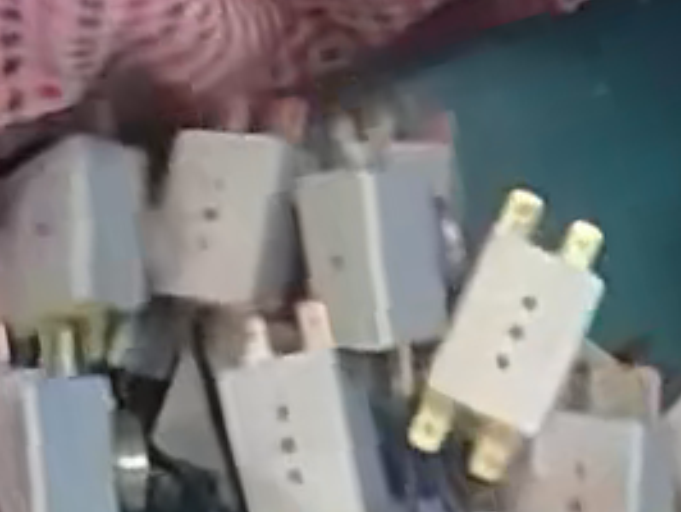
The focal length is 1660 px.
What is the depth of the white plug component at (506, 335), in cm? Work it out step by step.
Endpoints: (588, 221), (470, 475)
Real size ~ 6.1 cm
Size in pixels = sqrt((588 - 470)**2 + (475 - 221)**2) = 280 px
Distance from the camera = focal length * real size / size in pixels = 1660 * 6.1 / 280 = 36.2 cm
